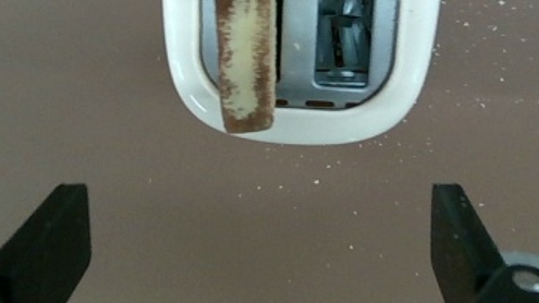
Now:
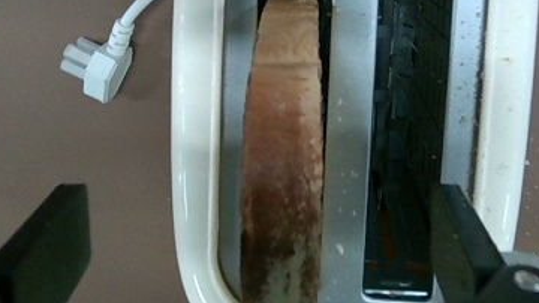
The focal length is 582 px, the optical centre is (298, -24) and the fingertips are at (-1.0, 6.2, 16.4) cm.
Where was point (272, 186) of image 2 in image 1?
out of view
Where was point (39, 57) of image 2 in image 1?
out of view
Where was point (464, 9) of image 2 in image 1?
out of view
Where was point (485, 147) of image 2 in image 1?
out of view
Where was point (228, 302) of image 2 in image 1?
[208, 87]
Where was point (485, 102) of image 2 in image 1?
out of view
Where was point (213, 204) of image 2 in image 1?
[195, 11]
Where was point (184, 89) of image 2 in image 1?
out of view
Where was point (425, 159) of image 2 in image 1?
out of view
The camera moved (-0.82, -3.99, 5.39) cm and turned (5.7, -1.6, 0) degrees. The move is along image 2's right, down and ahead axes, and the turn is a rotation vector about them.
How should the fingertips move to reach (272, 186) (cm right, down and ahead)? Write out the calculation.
Match in image 1: out of view, so can't triangulate
Depth ≈ 12.7 cm
Right of the camera = (x − centre x) × depth ÷ focal length = (272 − 298) × 12.7 ÷ 582 = -0.6 cm
Down from the camera = (y − centre y) × depth ÷ focal length = (186 − (-24)) × 12.7 ÷ 582 = 4.6 cm
Offset = (right, down, depth) − fingertips = (-0.6, 4.6, 12.7) − (-1.0, 6.2, 16.4) = (0.4, -1.6, -3.7) cm
Would closing now pinch that exact spot? no
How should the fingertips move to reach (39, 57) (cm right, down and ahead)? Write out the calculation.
Match in image 1: out of view, so can't triangulate
Depth ≈ 36.9 cm
Right of the camera = (x − centre x) × depth ÷ focal length = (39 − 298) × 36.9 ÷ 582 = -16.4 cm
Down from the camera = (y − centre y) × depth ÷ focal length = (57 − (-24)) × 36.9 ÷ 582 = 5.1 cm
Offset = (right, down, depth) − fingertips = (-16.4, 5.1, 36.9) − (-1.0, 6.2, 16.4) = (-15.4, -1.1, 20.5) cm
Would closing now pinch that exact spot? no
